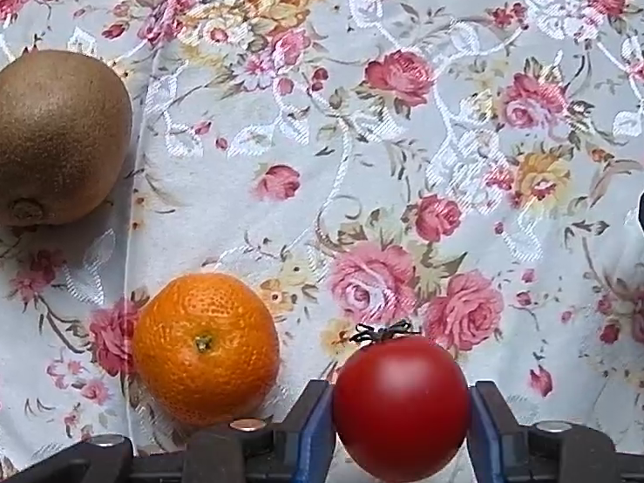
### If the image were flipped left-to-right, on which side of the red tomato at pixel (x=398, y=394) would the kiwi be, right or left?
right

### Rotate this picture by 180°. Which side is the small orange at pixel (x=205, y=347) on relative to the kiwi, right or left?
left

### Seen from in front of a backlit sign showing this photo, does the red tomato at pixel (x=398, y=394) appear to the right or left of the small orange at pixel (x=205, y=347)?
right

